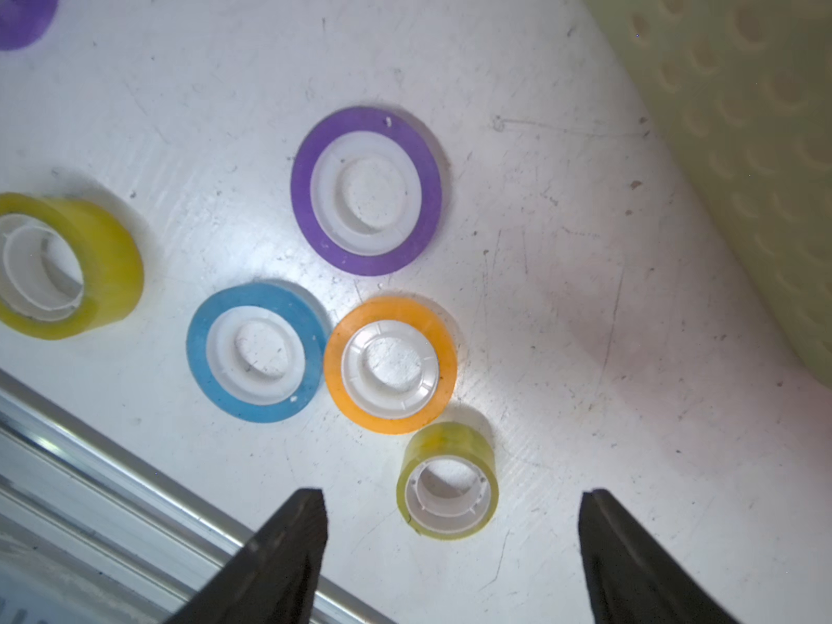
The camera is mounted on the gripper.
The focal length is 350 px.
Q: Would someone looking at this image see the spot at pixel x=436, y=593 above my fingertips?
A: no
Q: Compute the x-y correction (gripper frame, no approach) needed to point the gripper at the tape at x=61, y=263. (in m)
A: 0.16 meters left / 0.04 meters up
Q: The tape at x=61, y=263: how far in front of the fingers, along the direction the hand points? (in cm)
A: 7 centimeters
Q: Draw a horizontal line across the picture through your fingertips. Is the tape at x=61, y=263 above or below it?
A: above
